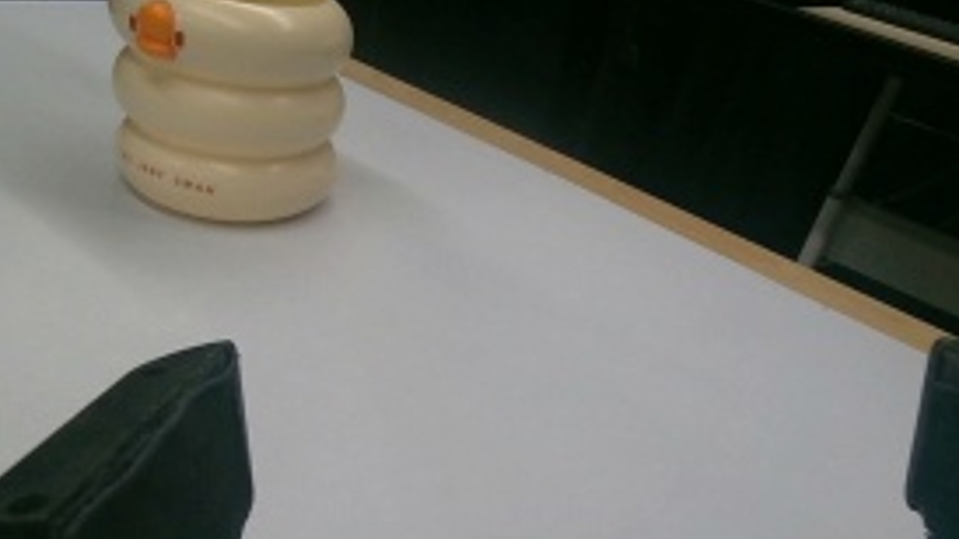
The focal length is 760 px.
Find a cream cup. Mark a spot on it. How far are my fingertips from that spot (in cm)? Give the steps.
Where the fingertips would meet: pixel (570, 369), depth ~ 11.2 cm
Cream cup: pixel (232, 92), depth ~ 32.1 cm
Forward = object depth - fingertip depth = 32.1 - 11.2 = 20.9 cm
Right of the fingertips ~ -12.6 cm
Down from the fingertips ~ -10.5 cm
Total distance = sqrt(forward**2 + right**2 + down**2) = sqrt(20.9**2 + (-12.6)**2 + (-10.5)**2) = 26.6 cm
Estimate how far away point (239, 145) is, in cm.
33.2
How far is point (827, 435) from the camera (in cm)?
32.0
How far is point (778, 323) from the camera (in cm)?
40.2
